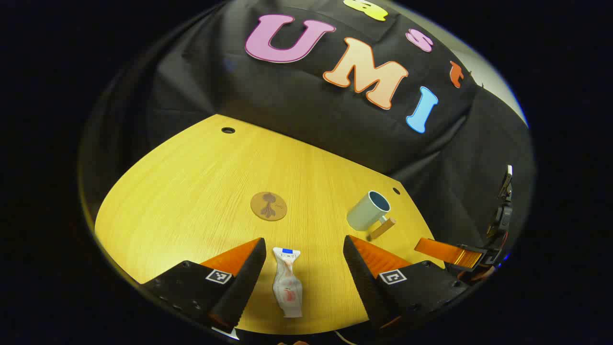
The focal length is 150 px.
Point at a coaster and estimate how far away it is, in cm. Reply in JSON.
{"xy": [268, 205], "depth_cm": 31.4}
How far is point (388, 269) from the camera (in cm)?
7.6
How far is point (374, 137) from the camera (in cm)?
63.6
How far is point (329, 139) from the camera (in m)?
0.653
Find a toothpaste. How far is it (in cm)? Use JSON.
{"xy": [287, 283], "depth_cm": 17.9}
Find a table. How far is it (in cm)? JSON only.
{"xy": [191, 172], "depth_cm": 28.0}
